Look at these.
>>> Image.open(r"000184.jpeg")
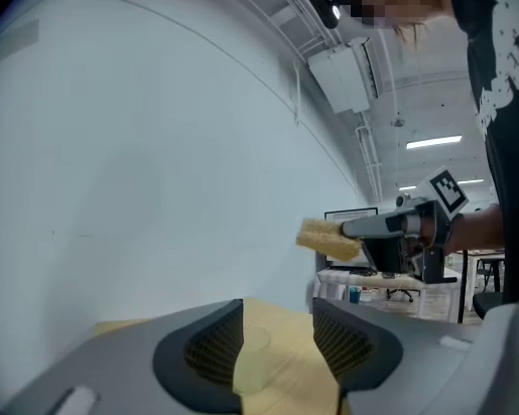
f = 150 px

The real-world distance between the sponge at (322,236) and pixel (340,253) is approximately 0.032 metres.
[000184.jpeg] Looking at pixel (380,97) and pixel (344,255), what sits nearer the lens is pixel (344,255).
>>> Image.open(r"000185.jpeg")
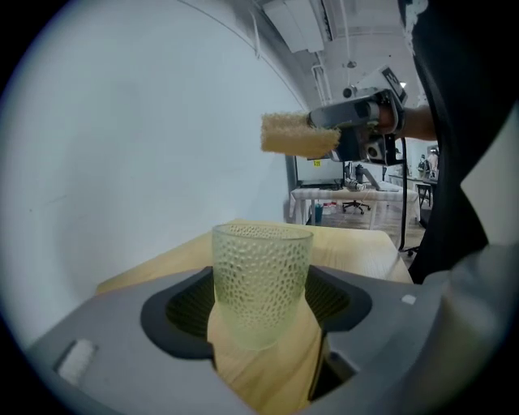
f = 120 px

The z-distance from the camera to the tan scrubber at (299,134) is 0.113 metres.
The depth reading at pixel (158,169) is 0.318 metres.
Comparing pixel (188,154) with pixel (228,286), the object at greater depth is pixel (188,154).
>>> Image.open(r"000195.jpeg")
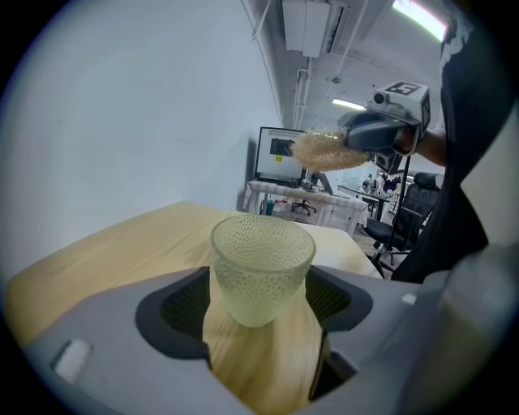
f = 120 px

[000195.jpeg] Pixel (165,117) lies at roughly 0.289 metres from the camera.
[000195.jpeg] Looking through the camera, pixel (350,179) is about 3.216 metres away.
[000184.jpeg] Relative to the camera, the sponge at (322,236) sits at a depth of 0.186 metres.
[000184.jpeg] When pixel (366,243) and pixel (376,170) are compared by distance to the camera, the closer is pixel (366,243).
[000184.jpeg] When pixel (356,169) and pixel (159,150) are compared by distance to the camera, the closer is pixel (159,150).
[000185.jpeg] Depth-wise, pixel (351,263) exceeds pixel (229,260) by 0.150 metres.
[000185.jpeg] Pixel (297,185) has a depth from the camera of 1.108 metres.
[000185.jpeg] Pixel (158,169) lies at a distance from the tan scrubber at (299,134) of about 0.419 metres.
